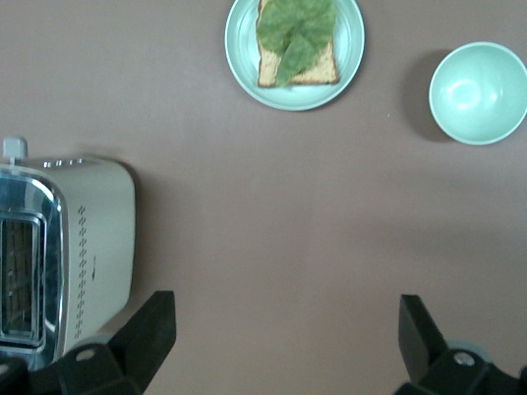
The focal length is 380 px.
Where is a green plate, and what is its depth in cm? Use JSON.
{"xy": [242, 49], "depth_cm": 55.6}
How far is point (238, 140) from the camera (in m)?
0.583
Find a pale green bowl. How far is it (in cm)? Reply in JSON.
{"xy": [480, 92], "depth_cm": 54.6}
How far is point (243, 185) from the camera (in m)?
0.590
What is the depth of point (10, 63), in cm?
58.5
